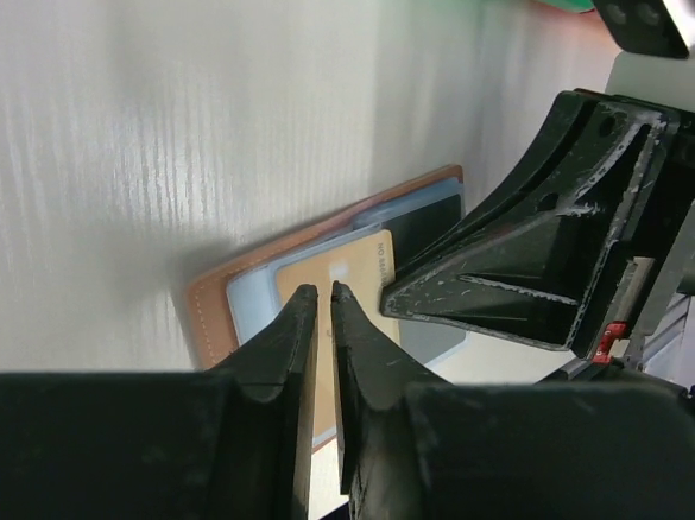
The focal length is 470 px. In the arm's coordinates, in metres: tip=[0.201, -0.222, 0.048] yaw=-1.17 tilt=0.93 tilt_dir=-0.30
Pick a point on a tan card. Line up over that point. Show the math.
Tan card: at (360, 264)
Going straight down, the gripper lands at: (261, 271)
Error right in the picture ≈ 0.044 m
Error up in the picture ≈ -0.003 m
Picture right, in the arm's axes = (cos(yaw), sin(yaw)) = (cos(-1.17), sin(-1.17)) = (0.390, -0.921)
Picture up, in the arm's axes = (-sin(yaw), cos(yaw)) = (0.921, 0.390)
Move = error right × picture right + error up × picture up = 0.044 × (0.390, -0.921) + (-0.003) × (0.921, 0.390) = (0.014, -0.042) m
New position = tip + move = (0.201, -0.222) + (0.014, -0.042) = (0.215, -0.264) m
Length of the move = √(0.014² + (-0.042)²) = 0.044 m
Lined up before the move (within 0.02 m)? 0.044 ≥ 0.02, so no
